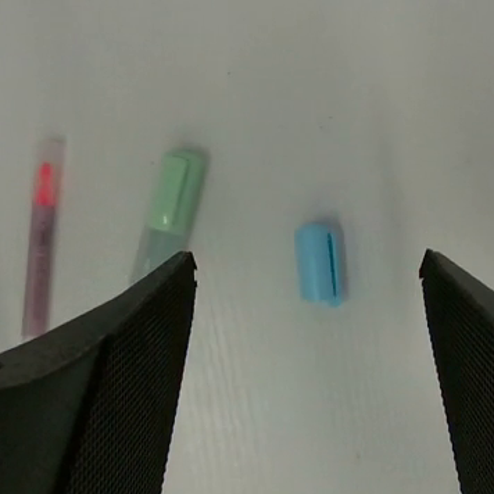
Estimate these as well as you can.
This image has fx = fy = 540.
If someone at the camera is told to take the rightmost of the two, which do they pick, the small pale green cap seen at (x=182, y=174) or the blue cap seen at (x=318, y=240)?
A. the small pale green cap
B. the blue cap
B. the blue cap
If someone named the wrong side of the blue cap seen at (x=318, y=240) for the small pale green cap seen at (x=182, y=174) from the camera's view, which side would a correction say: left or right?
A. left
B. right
A. left
